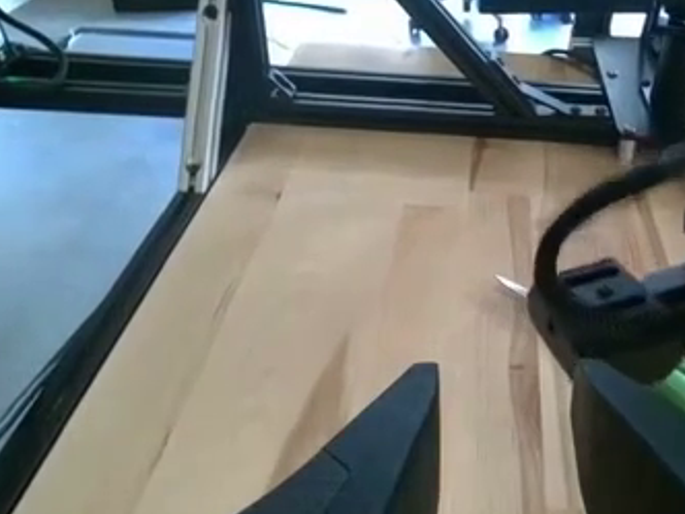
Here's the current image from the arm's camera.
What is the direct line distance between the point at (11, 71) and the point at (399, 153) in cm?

33.9 cm.

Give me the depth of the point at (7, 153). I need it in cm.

221.1 cm.

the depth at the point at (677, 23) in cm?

46.8 cm.

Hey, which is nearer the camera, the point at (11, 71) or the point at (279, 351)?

The point at (279, 351).

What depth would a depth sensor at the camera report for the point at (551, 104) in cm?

52.8 cm.

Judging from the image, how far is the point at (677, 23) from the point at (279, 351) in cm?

37.5 cm.

